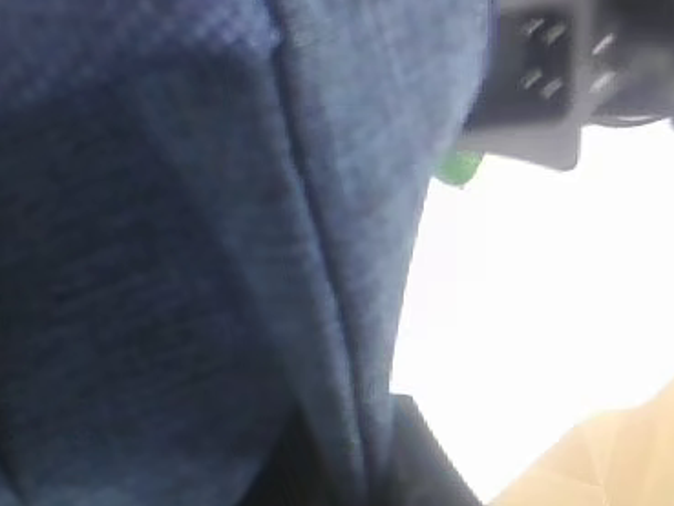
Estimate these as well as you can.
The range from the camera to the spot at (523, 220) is 472mm.
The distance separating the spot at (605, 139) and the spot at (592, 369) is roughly 132mm.
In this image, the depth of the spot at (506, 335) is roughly 473mm.
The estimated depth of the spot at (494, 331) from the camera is 467mm.
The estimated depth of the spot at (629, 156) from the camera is 522mm.
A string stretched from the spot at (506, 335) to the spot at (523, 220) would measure 61mm.
